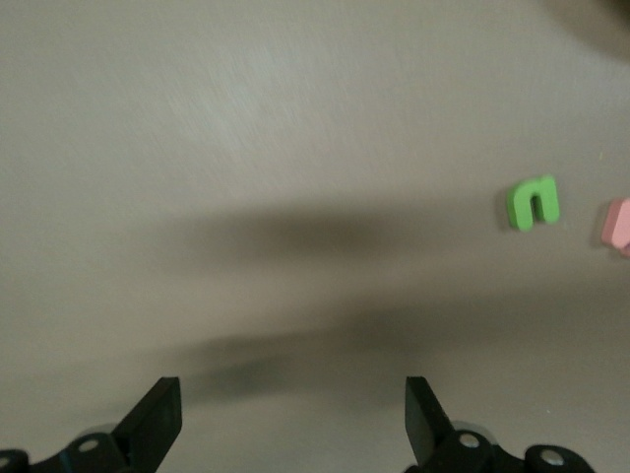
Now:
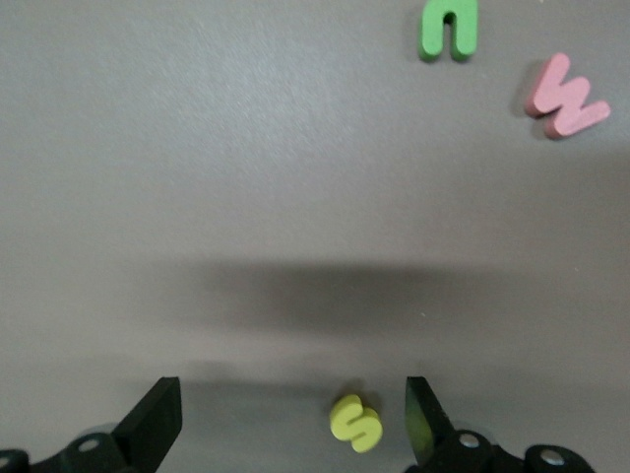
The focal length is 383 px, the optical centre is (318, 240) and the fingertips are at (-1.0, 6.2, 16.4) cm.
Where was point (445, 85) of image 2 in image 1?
[535, 241]
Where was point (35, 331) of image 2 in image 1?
out of view
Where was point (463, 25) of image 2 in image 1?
[546, 201]
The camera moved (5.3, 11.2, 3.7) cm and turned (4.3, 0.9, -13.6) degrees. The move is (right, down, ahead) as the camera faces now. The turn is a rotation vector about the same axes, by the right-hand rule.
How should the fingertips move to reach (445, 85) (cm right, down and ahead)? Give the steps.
In image 1: (535, 241)
Lens distortion: small
Corrected for the turn = (535, 241) rotated by (-4.3, -0.9, 13.6) degrees = (519, 320)
Shift in y = 320 - 85 = 235 px
Pixels from centre = 320 - 240 = 80 px
Depth = (focal length * move down - pixels from centre * move ahead) / shift = (383 * 11.2 - 80 * 3.7) / 235 = (4289.6 - 296) / 235 = 3993.6 / 235 = 17.0 cm
Right of the camera = (x - centre x) * depth / focal length = (445 - 318) * 17.0 / 383 = 5.6 cm
Down from the camera = (y - centre y) * depth / focal length = (85 - 240) * 17.0 / 383 = -6.9 cm
From the fingertips = (right, down, depth) - fingertips = (5.6, -6.9, 17.0) - (-1.0, 6.2, 16.4) = (6.6, -13.1, 0.6) cm
Between the fingers? no
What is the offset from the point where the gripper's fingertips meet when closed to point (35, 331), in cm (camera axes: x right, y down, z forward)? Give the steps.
In image 1: out of view, so can't triangulate
Depth by eye ~ 17.5 cm
Right of the camera ~ -13.1 cm
Down from the camera ~ 4.2 cm
From the fingertips = (right, down, depth) - fingertips = (-13.1, 4.2, 17.5) - (-1.0, 6.2, 16.4) = (-12.1, -2.0, 1.1) cm
Between the fingers? no
